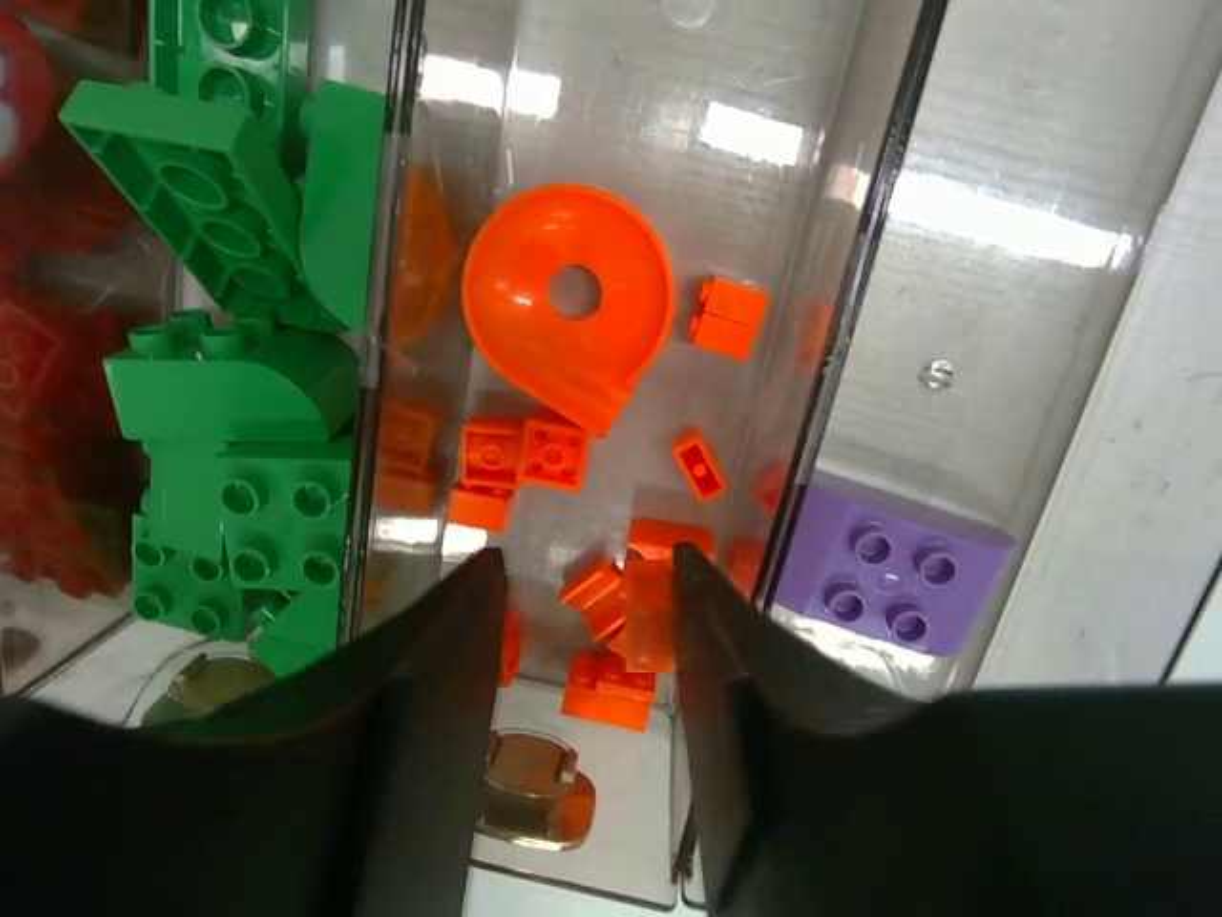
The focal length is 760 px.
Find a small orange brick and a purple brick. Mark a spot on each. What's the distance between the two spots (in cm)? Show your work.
Small orange brick: at (694, 453), depth ≈ 18.8 cm
Purple brick: at (902, 572), depth ≈ 17.8 cm
Gap in the image plane ≈ 5.6 cm
Depth gap = 18.8 − 17.8 = 1.0 cm
Distance = √(gap in the image plane² + depth gap²) = √(5.6² + 1.0²) = 5.7 cm
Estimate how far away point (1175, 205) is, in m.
0.169
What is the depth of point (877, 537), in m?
0.177
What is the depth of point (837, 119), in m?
0.168
